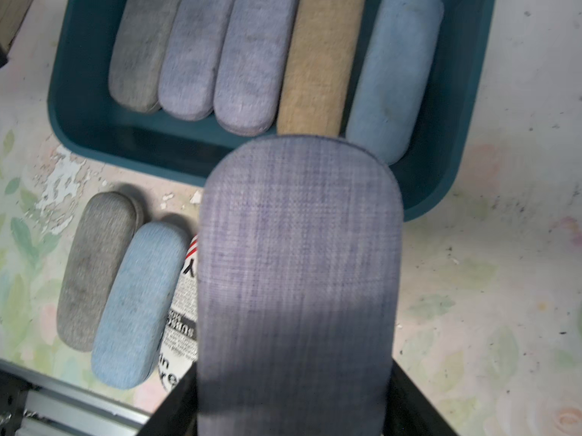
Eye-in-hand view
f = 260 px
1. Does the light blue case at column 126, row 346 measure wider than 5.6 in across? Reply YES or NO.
NO
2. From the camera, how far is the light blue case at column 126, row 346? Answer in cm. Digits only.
25
